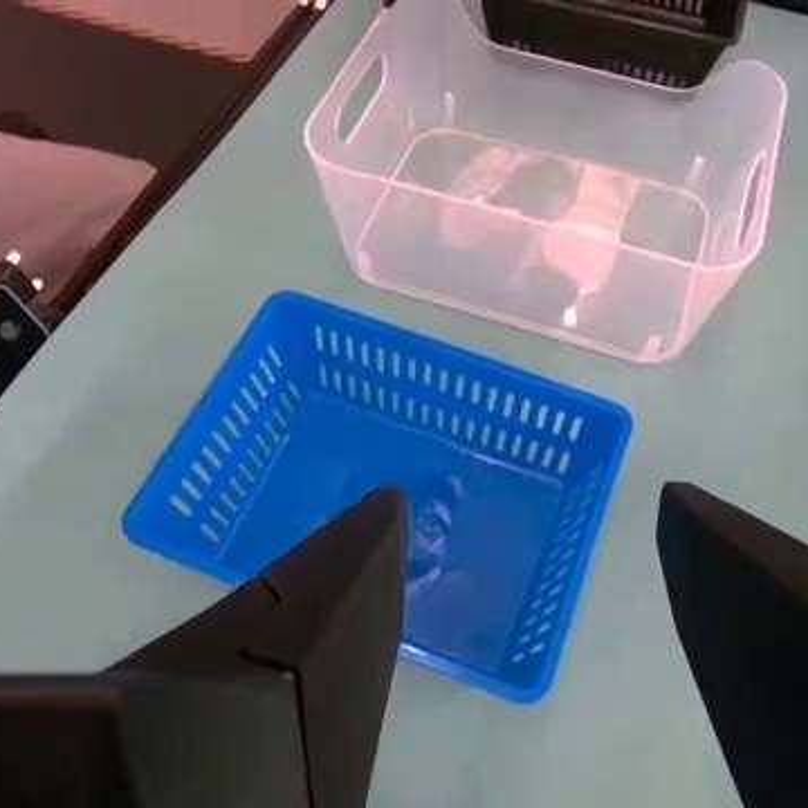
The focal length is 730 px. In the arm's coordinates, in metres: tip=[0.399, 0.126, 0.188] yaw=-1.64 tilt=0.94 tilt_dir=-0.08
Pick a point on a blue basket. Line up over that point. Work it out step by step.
Blue basket: at (349, 407)
Going straight down, the gripper lands at: (504, 739)
Gap right in the picture ≈ -0.071 m
Gap up in the picture ≈ 0.136 m
Picture right, in the arm's axes = (cos(yaw), sin(yaw)) = (cos(-1.64), sin(-1.64)) = (-0.069, -0.998)
Picture up, in the arm's axes = (-sin(yaw), cos(yaw)) = (0.998, -0.069)
Move = gap right × picture right + gap up × picture up = -0.071 × (-0.069, -0.998) + 0.136 × (0.998, -0.069) = (0.141, 0.061) m
New position = tip + move = (0.399, 0.126) + (0.141, 0.061) = (0.540, 0.187) m
Distance to move = √(0.141² + 0.061²) = 0.154 m
Lined up already (within 0.02 m)? 0.154 ≥ 0.02, so no
